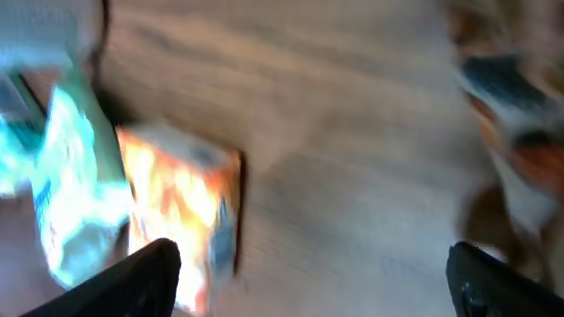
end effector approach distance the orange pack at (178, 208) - 3.0 cm
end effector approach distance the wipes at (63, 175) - 6.3 cm
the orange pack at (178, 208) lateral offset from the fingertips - left 5.3 cm
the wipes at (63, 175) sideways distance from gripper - left 12.4 cm
